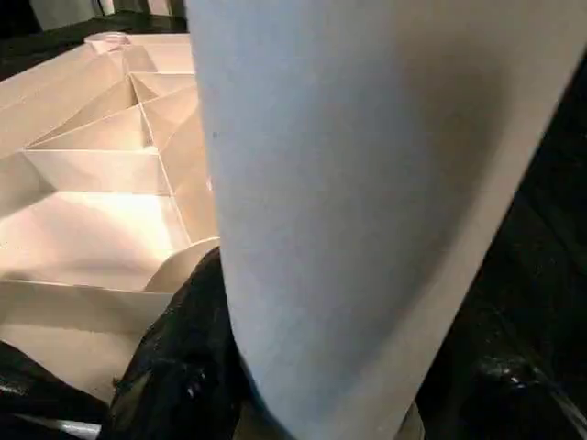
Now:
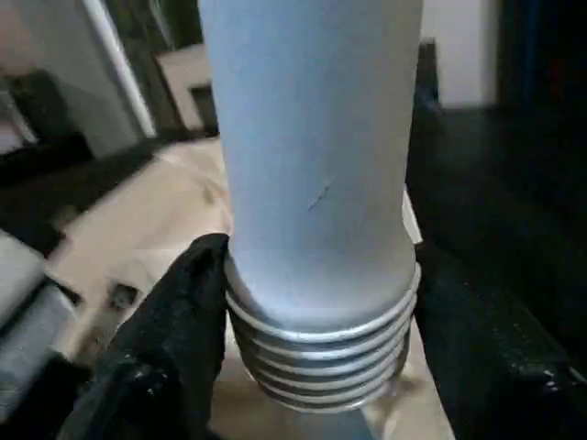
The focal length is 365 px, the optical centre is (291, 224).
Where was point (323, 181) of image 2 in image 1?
moved
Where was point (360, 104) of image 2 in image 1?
moved
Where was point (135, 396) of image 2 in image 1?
on the gripper
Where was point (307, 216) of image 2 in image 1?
moved
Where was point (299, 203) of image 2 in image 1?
moved
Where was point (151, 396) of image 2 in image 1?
on the gripper
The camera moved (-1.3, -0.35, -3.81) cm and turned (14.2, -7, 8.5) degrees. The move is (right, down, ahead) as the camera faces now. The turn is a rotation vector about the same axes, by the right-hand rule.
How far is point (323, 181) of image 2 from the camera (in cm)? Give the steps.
Same point in image 1: it moved, so can't triangulate
Depth ≈ 5.5 cm
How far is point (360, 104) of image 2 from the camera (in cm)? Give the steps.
Same point in image 1: it moved, so can't triangulate
Depth ≈ 5.0 cm
